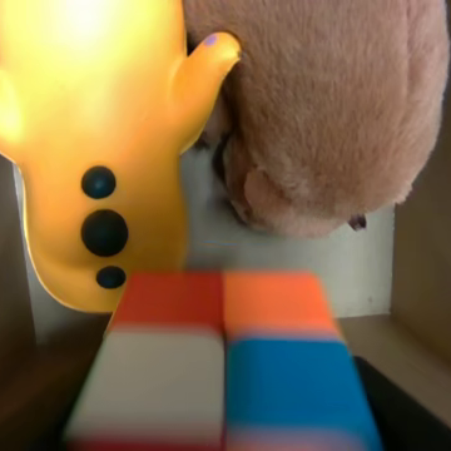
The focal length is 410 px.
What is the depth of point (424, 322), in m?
0.183
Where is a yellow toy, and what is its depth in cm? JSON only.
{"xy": [89, 99], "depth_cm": 12.3}
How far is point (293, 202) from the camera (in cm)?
13.5
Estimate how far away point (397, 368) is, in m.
0.170
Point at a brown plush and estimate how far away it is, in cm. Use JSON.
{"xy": [325, 120], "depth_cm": 11.3}
